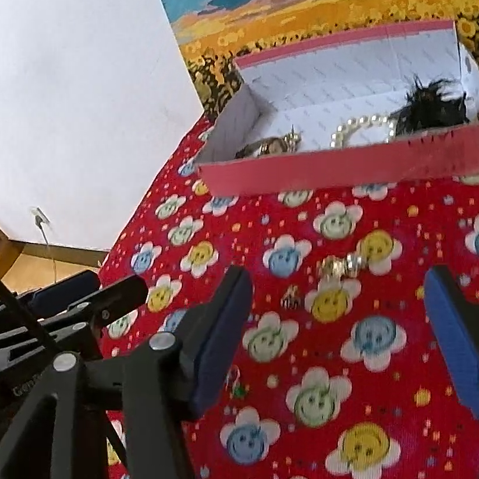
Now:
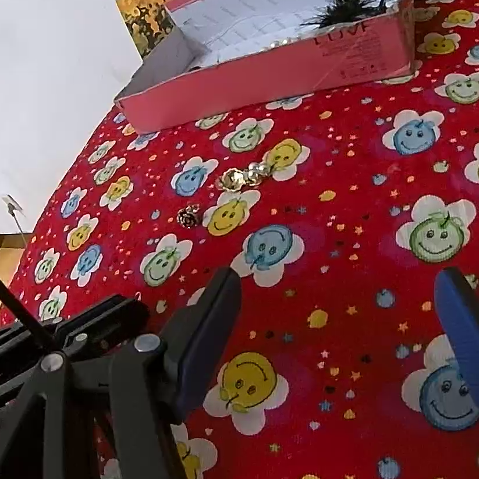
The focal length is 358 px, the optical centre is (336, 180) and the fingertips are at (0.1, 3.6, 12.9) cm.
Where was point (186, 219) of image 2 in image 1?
[291, 303]
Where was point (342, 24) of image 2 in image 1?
[433, 130]
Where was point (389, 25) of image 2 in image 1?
[474, 134]
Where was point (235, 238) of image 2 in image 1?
[341, 326]
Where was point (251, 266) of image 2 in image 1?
[360, 351]
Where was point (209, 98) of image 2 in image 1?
[294, 176]
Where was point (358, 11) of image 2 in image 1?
[438, 104]
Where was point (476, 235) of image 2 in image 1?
out of view
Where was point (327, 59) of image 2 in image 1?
[416, 158]
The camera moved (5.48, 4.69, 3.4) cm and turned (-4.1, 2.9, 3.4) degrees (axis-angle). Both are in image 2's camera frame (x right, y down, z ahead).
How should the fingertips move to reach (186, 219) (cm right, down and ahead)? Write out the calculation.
Same point in image 1: (291, 303)
Lens distortion: too large to triangulate
Depth by eye ≈ 21.4 cm
Right of the camera ≈ -9.6 cm
Down from the camera ≈ 2.5 cm
Offset = (right, down, depth) - fingertips = (-9.6, 2.5, 21.4) - (0.1, 3.6, 12.9) = (-9.7, -1.1, 8.5) cm
Would the fingertips close on that exact spot? no
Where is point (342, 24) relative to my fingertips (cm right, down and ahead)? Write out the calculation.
Same point in image 1: (433, 130)
Lens distortion: too large to triangulate
Depth by eye ≈ 23.4 cm
Right of the camera ≈ 0.4 cm
Down from the camera ≈ -10.9 cm
Offset = (right, down, depth) - fingertips = (0.4, -10.9, 23.4) - (0.1, 3.6, 12.9) = (0.3, -14.5, 10.5) cm
Would the fingertips close on that exact spot? no
